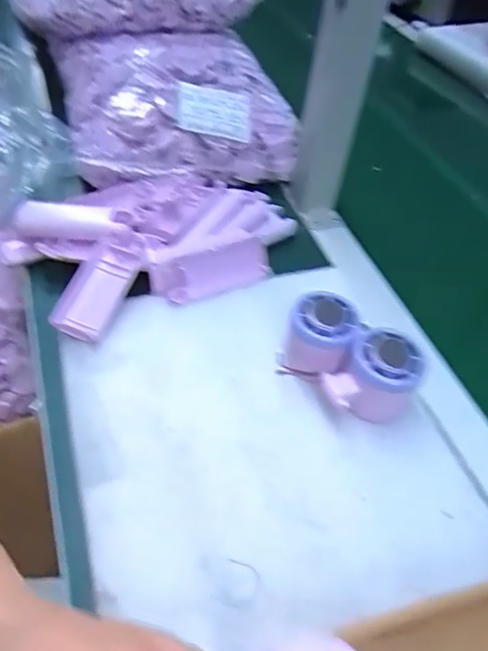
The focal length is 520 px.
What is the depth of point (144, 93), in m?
0.578
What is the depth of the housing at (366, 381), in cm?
40.4
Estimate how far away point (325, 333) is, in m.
0.400
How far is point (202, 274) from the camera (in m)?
0.481
